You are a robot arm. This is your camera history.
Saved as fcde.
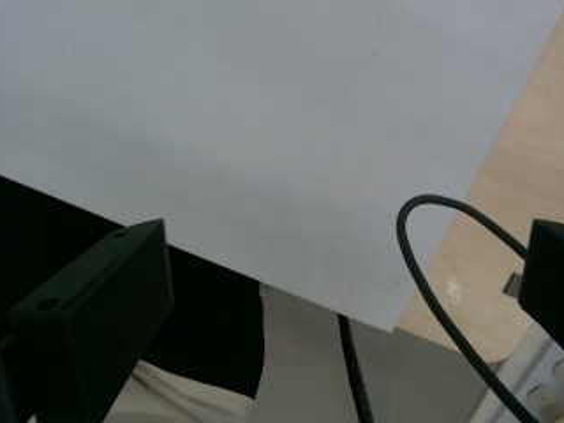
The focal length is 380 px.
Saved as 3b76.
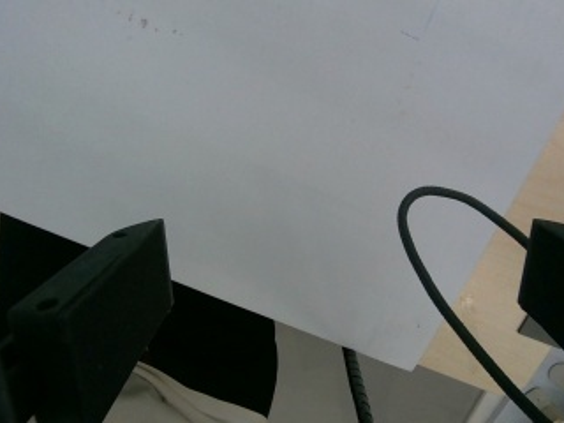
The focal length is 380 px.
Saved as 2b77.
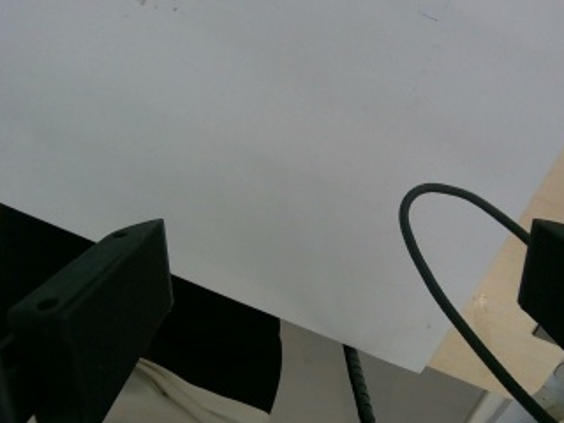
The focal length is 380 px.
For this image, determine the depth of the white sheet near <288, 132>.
28.6 cm

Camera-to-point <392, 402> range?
118.7 cm

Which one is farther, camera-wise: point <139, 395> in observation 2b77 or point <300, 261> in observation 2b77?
point <139, 395> in observation 2b77

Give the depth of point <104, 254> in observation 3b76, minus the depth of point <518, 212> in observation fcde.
-23.9 cm

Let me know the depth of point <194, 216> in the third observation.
31.0 cm

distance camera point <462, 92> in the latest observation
26.7 cm

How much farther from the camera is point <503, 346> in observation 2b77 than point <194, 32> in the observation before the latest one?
5.2 cm

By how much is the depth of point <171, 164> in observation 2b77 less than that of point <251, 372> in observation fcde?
24.1 cm

